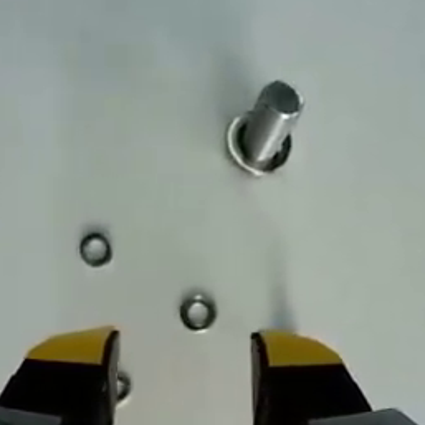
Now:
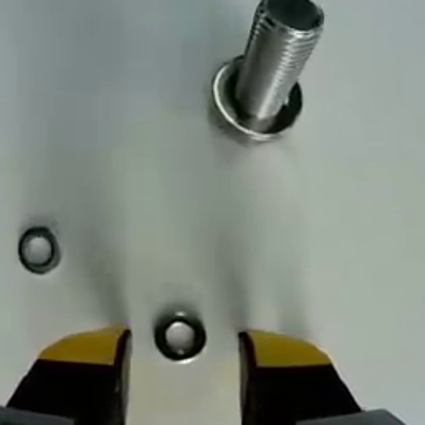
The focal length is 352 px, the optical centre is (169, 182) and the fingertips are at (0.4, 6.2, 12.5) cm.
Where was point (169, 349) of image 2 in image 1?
[190, 321]
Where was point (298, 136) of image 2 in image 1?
[289, 170]
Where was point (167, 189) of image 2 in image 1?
[192, 209]
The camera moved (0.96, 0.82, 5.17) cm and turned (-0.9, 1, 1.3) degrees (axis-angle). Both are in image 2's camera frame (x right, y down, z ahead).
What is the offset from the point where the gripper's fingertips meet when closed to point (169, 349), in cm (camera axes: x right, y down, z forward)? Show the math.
Same point in image 1: (190, 321)
Lens distortion: large, but it has little effect on this depth
Without the rotation = (190, 321) rotated by (0.9, -1, -1.3) degrees = (187, 314)
Shift in y = 314 - 349 = -35 px
Pixels from centre = 314 - 182 = 132 px
Depth = (focal length * move down - pixels from centre * move ahead) / shift = (352 * 0.82 - 132 * 5.17) / (-35) = (288.64 - 682.44) / (-35) = -393.8 / (-35) = 11.3 cm
Right of the camera ≈ 0.0 cm
Down from the camera ≈ 5.9 cm
From the fingertips = (right, down, depth) - fingertips = (0.0, 5.9, 11.3) - (0.4, 6.2, 12.5) = (-0.4, -0.3, -1.2) cm
Would closing now pinch that exact spot? yes
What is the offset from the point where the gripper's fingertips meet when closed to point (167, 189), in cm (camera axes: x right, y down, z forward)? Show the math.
Same point in image 1: (192, 209)
Lens distortion: small
Without the rotation = (192, 209) rotated by (0.9, -1, -1.3) degrees = (186, 203)
Shift in x = 186 - 167 = 19 px
Pixels from centre = 186 - 169 = 17 px
Depth = (focal length * move right - pixels from centre * move ahead) / shift = (352 * 0.96 - 17 * 5.17) / 19 = (337.92 - 87.89) / 19 = 250.03 / 19 = 13.2 cm
Right of the camera = (x - centre x) * depth / focal length = (167 - 169) * 13.2 / 352 = -0.1 cm
Down from the camera = (y - centre y) * depth / focal length = (189 - 182) * 13.2 / 352 = 0.3 cm
From the fingertips = (right, down, depth) - fingertips = (-0.1, 0.3, 13.2) - (0.4, 6.2, 12.5) = (-0.5, -5.9, 0.7) cm
Would closing now pinch that exact spot? no
